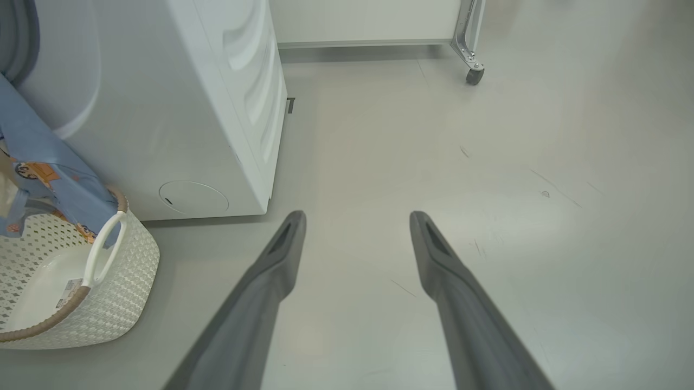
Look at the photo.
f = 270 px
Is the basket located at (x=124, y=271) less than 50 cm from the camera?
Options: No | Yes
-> Yes
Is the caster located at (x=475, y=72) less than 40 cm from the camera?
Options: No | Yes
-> No
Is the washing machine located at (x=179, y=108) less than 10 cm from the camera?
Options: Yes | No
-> No
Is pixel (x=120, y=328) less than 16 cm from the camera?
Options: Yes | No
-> No
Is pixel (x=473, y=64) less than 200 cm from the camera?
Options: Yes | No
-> Yes
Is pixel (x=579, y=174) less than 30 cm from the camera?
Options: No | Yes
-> No
